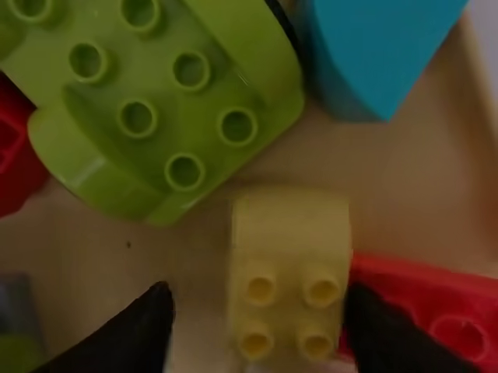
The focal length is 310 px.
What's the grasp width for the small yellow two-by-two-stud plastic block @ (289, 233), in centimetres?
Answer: 3.2
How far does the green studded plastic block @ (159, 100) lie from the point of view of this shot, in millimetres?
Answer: 71
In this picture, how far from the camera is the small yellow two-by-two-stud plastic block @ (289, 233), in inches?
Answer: 3.1
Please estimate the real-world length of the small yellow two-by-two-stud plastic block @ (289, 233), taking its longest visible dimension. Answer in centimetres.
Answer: 5.0
